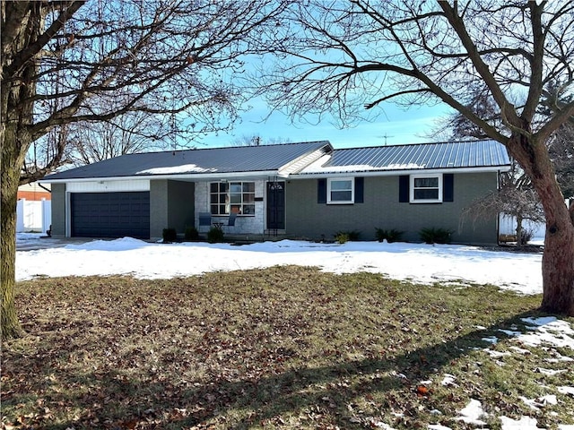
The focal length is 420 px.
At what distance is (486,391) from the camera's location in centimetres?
353

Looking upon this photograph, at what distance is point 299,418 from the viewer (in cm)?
305

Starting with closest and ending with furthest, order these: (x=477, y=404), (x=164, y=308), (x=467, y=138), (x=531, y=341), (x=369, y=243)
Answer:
(x=477, y=404) → (x=531, y=341) → (x=164, y=308) → (x=369, y=243) → (x=467, y=138)

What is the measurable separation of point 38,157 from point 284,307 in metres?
8.53

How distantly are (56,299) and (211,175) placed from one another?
10.0 m

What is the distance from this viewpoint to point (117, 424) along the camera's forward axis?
9.56 feet

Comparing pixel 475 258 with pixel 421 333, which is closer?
pixel 421 333

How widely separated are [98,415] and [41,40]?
3250mm

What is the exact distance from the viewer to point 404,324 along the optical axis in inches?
205

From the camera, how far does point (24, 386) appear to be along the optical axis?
339cm

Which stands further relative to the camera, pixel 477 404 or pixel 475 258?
pixel 475 258

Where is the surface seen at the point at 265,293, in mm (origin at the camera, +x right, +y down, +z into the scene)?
(-350, 1252, 6688)

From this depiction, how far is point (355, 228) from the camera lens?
50.9 feet

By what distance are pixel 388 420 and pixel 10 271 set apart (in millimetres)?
4001

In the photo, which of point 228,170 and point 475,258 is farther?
point 228,170

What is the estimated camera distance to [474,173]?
13828mm

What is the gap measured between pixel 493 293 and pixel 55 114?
22.5 feet

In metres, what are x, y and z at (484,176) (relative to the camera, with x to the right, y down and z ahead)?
(6.50, -1.28, 13.79)

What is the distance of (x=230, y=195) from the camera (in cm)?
1748

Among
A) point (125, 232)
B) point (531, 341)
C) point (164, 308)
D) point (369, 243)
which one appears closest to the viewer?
point (531, 341)

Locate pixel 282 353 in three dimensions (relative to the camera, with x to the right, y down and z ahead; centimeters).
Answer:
(-5, 140, 423)

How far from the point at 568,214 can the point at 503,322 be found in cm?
178

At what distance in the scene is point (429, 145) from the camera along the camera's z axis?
17.7 meters
